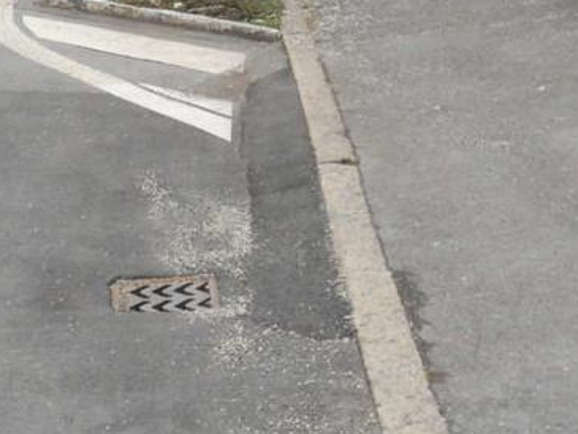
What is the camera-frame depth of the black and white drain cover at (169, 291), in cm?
650.4
